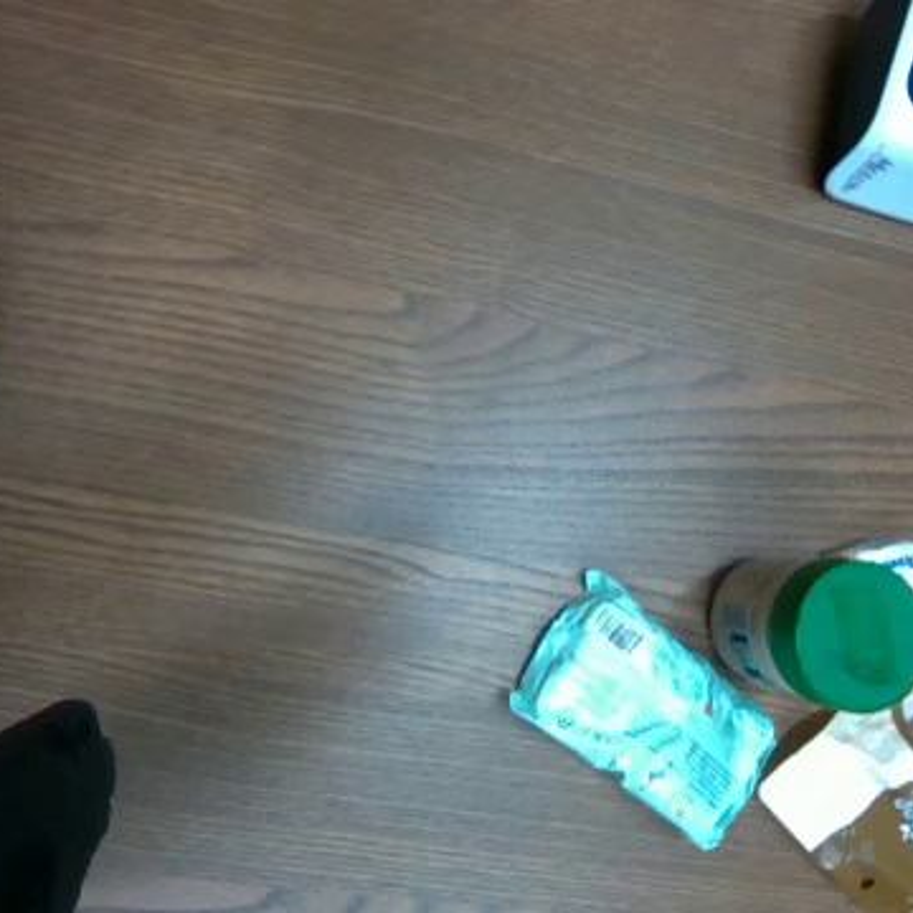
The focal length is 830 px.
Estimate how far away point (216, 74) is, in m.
0.405
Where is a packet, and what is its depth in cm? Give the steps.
Position in the image: (620, 693)
Opposite edges: (547, 633), (754, 784)
Span in the image = √((754 − 547)² + (784 − 633)²) = 256 px
Physical span ≈ 12.1 cm
Depth = focal length × physical span / span in the image = 830 × 12.1 / 256 = 39.2 cm
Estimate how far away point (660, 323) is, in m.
0.441
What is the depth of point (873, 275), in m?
0.472
